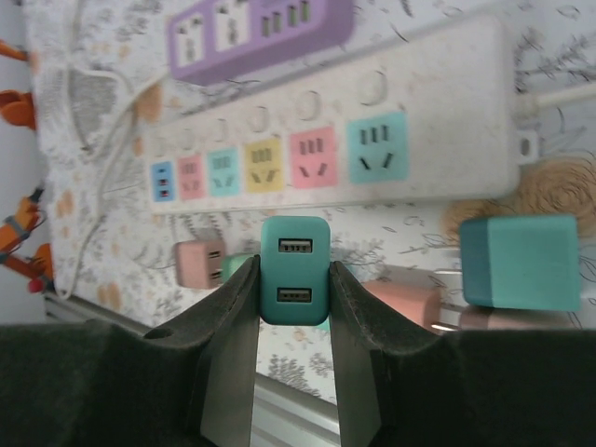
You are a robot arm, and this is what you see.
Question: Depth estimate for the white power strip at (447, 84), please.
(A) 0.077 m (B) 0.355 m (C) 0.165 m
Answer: (C)

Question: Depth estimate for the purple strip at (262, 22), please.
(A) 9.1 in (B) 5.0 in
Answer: (A)

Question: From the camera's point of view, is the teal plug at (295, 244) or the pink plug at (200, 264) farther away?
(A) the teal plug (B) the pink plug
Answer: (B)

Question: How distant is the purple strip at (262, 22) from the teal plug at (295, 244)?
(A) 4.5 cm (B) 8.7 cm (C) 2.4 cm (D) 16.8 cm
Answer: (D)

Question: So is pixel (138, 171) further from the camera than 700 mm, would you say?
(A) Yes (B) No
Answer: (B)

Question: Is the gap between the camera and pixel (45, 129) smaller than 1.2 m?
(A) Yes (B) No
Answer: (A)

